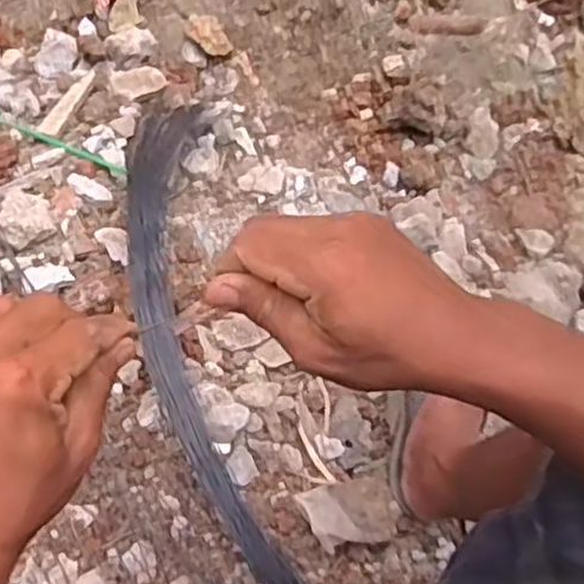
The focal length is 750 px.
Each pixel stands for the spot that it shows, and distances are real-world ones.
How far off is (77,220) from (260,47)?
1.265 ft

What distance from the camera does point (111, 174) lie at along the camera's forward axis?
1000 mm

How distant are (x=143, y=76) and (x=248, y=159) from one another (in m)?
0.197

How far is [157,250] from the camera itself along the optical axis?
889 millimetres

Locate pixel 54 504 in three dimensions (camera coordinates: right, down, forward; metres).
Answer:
(-0.109, 0.098, 0.329)

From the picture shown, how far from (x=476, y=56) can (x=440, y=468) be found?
0.649 m

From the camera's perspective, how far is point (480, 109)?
111.3 centimetres

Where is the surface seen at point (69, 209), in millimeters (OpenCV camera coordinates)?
(-291, -108, 960)

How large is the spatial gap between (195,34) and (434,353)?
0.851 metres

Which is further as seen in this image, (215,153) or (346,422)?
(215,153)

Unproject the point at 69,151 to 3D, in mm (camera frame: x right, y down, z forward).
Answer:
(-302, -190, 999)

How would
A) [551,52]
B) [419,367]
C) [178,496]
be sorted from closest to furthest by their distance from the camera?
[419,367] < [178,496] < [551,52]

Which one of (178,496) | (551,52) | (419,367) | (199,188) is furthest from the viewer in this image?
(551,52)

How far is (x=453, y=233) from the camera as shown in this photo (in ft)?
3.502

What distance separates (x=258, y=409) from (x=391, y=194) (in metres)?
0.378

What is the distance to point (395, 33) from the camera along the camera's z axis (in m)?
1.174

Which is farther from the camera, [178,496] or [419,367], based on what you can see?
[178,496]

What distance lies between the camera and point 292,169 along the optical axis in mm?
1056

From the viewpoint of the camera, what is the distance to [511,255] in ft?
3.451

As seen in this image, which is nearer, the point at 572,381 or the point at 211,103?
the point at 572,381

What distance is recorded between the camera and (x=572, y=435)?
378 mm

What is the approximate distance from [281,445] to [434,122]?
499 millimetres

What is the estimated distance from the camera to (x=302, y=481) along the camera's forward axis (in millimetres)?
849
